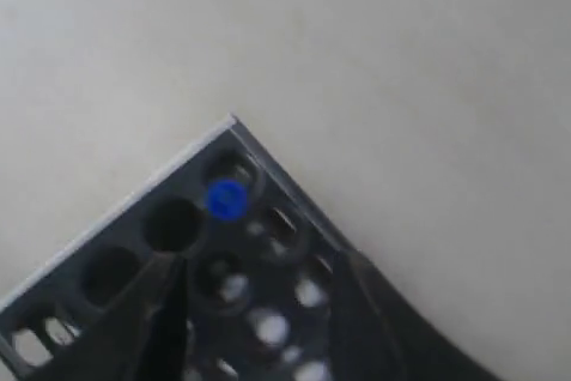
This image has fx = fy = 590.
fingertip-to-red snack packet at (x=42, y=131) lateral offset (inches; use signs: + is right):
Not visible
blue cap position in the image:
(x=226, y=197)
